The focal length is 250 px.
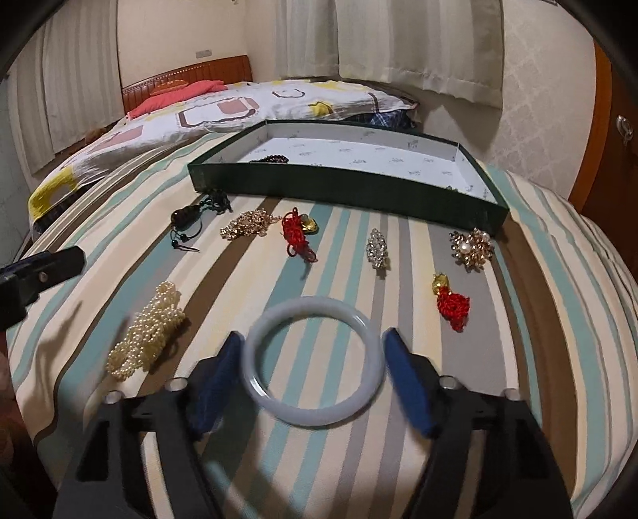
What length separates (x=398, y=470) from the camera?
75 millimetres

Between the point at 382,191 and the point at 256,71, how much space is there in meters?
2.73

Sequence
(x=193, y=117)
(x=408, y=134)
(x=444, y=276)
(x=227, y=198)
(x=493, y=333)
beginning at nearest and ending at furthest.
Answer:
(x=493, y=333) → (x=444, y=276) → (x=227, y=198) → (x=408, y=134) → (x=193, y=117)

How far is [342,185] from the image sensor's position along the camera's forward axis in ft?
0.66

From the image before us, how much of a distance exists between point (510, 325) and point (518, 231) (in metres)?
0.14

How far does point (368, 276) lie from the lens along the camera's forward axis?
0.15m

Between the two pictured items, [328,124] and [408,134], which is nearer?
[408,134]

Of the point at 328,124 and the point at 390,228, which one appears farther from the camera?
the point at 328,124

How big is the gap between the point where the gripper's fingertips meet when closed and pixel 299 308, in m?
0.02

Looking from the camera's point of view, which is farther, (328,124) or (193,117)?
(193,117)

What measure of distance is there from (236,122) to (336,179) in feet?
1.87

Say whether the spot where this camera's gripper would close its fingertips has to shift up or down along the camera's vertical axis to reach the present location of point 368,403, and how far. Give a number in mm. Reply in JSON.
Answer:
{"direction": "down", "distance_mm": 24}

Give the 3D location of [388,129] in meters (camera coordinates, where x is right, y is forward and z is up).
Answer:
(0.121, 0.320, 0.224)

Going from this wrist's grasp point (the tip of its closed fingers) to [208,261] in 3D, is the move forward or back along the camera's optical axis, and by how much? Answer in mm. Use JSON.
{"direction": "forward", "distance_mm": 39}

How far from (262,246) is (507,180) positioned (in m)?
0.40

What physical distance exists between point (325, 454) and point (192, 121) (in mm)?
787

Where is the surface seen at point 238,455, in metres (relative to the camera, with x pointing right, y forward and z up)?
(-0.032, 0.082, -0.080)

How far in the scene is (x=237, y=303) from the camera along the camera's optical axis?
0.466 ft

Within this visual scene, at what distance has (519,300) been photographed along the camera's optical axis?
133 millimetres

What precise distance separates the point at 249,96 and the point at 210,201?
2.463 ft

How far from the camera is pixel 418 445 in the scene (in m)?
0.08

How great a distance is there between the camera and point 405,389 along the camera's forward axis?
8.3cm

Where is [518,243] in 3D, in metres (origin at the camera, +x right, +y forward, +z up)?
(0.208, 0.178, 0.030)

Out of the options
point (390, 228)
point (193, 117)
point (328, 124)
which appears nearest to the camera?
point (390, 228)

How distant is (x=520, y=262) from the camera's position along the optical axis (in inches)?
6.30

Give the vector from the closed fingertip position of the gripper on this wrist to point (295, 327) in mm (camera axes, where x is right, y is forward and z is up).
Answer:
(-10, 1, 7)

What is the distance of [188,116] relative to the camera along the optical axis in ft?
1.88
